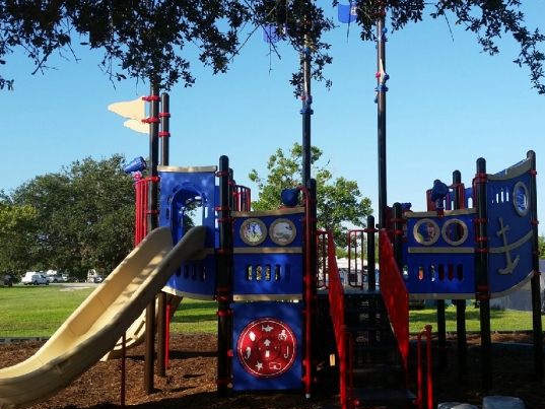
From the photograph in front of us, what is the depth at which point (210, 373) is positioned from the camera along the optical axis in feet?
33.8

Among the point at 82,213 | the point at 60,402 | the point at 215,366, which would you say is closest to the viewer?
the point at 60,402

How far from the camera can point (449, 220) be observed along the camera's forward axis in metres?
8.63

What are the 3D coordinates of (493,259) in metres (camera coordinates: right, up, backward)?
(2.96, -0.73, -8.67)

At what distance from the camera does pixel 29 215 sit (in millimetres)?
19938

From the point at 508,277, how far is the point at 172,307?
5.53 m

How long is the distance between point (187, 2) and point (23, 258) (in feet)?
67.8

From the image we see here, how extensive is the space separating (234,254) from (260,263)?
350 mm

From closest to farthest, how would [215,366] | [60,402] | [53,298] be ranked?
[60,402], [215,366], [53,298]

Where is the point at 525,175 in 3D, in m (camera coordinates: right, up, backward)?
(3.66, 0.43, -9.38)

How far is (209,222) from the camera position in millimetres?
8892

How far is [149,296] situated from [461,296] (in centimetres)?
393

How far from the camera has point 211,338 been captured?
595 inches

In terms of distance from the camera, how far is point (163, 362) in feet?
33.6

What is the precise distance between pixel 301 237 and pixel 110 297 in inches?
101

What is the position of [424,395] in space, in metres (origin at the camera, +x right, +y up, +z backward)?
(1.83, -2.29, -7.84)

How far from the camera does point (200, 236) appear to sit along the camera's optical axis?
858 centimetres

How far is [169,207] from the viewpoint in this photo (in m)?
9.37

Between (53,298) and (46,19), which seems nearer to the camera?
(46,19)

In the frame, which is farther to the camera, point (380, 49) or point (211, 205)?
point (380, 49)

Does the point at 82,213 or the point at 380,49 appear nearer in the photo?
the point at 380,49

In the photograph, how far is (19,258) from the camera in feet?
84.8

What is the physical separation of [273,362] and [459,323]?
315cm
